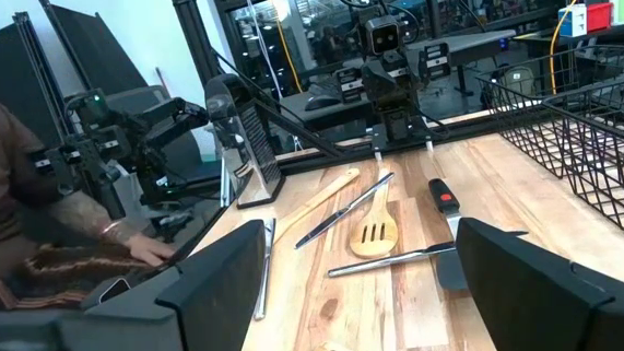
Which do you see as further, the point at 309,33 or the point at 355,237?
the point at 309,33

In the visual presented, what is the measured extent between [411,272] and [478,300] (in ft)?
0.982

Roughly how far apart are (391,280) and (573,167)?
30.6cm

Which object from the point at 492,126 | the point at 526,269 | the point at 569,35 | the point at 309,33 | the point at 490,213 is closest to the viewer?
the point at 526,269

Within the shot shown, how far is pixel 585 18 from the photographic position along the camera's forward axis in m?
1.865

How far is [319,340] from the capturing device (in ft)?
1.074

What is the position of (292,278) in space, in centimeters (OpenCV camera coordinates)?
(-2.3, 12.3, 43.1)

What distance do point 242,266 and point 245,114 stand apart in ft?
1.986

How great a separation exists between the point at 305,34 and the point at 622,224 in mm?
3957

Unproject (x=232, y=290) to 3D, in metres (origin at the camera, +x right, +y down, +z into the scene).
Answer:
(-0.018, 0.026, 0.081)

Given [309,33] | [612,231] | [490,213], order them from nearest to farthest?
[612,231]
[490,213]
[309,33]

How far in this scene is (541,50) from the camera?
7.588 feet

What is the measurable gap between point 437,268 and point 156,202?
0.727 metres

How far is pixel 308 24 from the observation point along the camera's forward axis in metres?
3.901

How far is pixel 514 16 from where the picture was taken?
323.5 centimetres

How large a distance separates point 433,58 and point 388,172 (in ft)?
0.691

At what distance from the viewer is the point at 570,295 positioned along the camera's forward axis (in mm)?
60

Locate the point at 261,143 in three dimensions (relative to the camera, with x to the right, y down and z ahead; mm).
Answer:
(-98, -63, 710)

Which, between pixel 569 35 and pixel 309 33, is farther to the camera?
pixel 309 33

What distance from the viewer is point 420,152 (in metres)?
0.707

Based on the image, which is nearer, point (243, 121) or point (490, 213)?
point (490, 213)

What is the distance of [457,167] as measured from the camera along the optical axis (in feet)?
1.937

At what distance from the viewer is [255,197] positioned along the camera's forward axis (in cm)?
69.5
